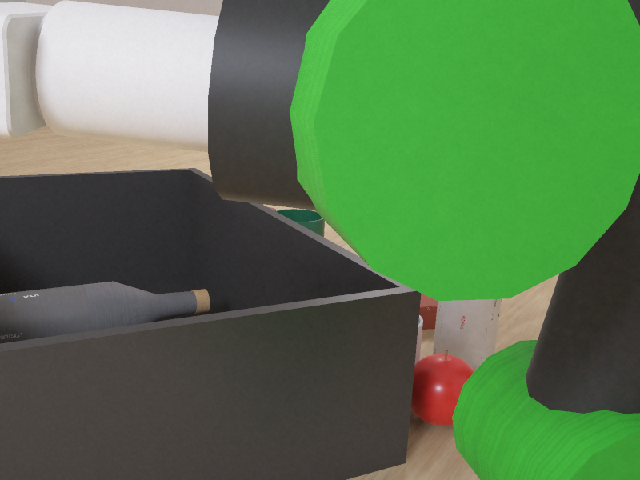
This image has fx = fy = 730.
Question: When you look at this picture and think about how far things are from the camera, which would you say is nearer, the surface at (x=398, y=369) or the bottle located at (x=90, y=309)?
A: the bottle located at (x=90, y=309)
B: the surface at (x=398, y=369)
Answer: B

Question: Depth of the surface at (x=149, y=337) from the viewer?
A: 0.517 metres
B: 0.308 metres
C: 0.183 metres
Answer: A

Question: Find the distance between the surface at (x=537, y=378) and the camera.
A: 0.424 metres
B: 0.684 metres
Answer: A

